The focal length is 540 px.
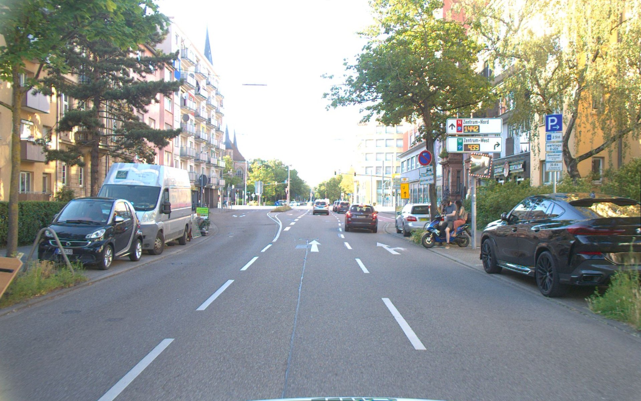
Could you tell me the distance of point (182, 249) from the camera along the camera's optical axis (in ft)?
58.0

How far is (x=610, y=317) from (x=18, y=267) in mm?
8414

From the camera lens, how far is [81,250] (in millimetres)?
11559

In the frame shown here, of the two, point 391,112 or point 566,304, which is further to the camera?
point 391,112

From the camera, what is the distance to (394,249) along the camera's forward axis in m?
17.1

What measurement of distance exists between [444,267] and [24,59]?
30.5ft

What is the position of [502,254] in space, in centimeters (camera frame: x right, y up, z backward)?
(373, -115, -1140)

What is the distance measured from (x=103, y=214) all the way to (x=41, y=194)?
21576 millimetres

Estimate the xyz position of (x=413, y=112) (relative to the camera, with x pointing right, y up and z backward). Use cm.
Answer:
(368, 340, -2259)

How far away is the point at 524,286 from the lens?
998 centimetres

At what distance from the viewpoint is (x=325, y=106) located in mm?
22599

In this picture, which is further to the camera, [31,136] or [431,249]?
[31,136]

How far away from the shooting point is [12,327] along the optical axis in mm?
6798

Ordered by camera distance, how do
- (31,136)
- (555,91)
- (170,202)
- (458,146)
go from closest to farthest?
(170,202) → (458,146) → (555,91) → (31,136)

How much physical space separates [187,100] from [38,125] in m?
34.2

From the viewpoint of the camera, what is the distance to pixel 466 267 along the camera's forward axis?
1276 centimetres

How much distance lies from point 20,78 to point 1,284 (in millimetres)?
3644

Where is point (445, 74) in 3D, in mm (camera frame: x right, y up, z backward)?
(3827, 3744, -17206)

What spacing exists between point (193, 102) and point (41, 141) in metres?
38.7

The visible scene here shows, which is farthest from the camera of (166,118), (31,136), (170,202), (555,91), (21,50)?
(166,118)

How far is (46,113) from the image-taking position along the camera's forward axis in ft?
103

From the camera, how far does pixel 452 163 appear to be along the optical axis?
1936 inches
